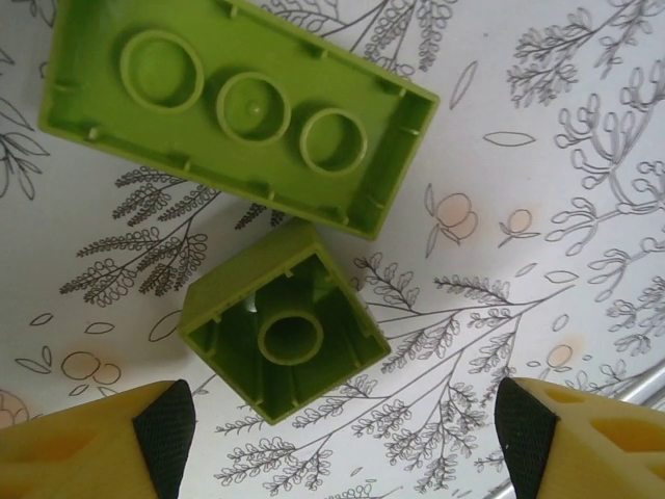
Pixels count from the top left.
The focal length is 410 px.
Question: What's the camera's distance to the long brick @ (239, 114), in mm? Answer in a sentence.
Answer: Along the camera's viewing axis, the long brick @ (239, 114) is 75 millimetres out.

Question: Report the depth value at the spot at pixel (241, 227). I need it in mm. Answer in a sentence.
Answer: Seen from the camera, the spot at pixel (241, 227) lies at a depth of 94 millimetres.

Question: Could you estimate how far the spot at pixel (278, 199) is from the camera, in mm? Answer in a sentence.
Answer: The z-distance from the camera to the spot at pixel (278, 199) is 81 millimetres.

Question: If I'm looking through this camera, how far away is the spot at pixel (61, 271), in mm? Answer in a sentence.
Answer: The spot at pixel (61, 271) appears at a camera distance of 89 millimetres.

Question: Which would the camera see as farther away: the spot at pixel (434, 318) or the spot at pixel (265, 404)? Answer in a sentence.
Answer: Looking at the spot at pixel (434, 318) and the spot at pixel (265, 404), the one further back is the spot at pixel (434, 318).

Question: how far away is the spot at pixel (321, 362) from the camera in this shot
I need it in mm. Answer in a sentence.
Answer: Seen from the camera, the spot at pixel (321, 362) lies at a depth of 90 millimetres.

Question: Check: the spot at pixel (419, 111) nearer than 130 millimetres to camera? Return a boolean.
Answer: True

